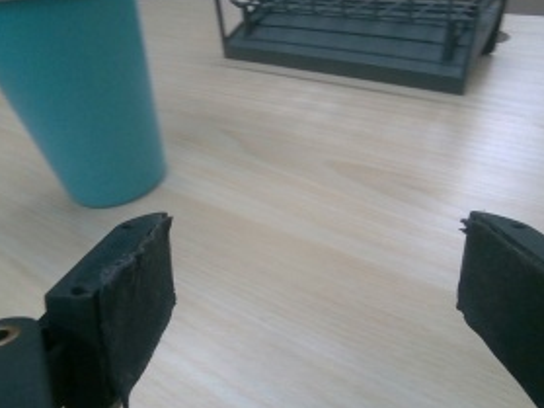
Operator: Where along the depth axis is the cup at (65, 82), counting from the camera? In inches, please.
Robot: 7.4 in
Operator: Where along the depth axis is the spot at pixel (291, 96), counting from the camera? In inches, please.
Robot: 13.1 in
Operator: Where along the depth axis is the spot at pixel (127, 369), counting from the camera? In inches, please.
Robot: 2.8 in
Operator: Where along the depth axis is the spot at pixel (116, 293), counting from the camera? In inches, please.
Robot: 2.7 in
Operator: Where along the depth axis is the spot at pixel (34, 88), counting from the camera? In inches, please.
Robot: 7.4 in
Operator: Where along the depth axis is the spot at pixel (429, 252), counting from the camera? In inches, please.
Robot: 7.4 in
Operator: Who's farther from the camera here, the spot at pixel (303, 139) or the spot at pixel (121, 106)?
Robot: The spot at pixel (303, 139)
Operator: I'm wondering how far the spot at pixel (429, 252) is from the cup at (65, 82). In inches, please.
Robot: 7.0 in
